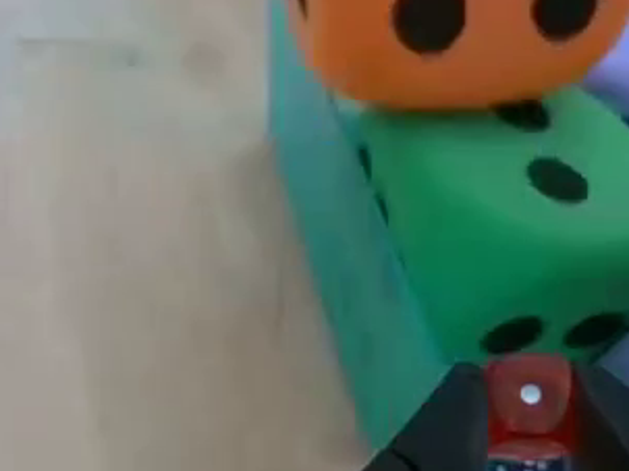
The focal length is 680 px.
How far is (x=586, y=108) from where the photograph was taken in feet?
0.618

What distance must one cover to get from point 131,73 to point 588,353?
205 mm

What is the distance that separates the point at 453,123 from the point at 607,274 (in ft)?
0.182

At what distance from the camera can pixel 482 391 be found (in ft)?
0.294

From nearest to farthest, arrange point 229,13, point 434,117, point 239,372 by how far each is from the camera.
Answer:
point 434,117 → point 239,372 → point 229,13

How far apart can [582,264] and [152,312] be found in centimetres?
12.8

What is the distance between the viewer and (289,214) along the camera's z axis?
25.4cm

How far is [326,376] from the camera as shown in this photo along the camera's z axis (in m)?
0.211

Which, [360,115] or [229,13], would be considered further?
[229,13]

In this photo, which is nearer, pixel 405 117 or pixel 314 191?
pixel 405 117

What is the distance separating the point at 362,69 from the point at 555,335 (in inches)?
3.29

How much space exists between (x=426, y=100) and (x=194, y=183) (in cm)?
11.1

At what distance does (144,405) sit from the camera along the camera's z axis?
19.4cm

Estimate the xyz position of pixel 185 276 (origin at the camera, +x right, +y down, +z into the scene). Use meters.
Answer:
(-0.039, 0.013, 0.226)

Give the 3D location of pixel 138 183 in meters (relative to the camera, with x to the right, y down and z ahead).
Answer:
(-0.058, -0.017, 0.248)

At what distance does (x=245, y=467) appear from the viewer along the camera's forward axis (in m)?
0.187

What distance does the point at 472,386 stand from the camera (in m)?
0.091

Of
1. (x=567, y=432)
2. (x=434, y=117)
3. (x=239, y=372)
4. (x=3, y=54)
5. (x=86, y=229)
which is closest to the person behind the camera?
(x=567, y=432)

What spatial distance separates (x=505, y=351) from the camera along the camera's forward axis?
0.168 meters

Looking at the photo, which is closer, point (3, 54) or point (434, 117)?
point (434, 117)

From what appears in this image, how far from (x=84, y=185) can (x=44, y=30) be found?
0.084m

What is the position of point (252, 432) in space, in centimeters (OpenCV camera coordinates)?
(-1.7, 5.6, 19.5)

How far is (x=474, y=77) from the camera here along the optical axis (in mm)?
163
